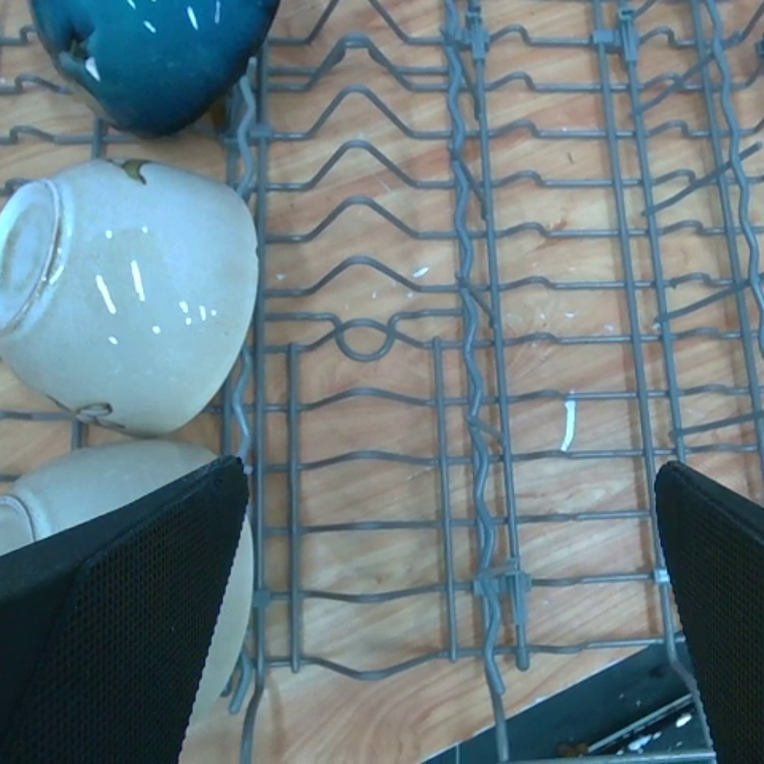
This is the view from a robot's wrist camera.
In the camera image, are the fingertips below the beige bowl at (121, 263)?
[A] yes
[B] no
A
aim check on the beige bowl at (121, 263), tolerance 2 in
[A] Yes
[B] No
B
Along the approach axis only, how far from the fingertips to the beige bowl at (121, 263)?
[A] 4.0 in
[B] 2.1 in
A
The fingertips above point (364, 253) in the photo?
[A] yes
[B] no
B
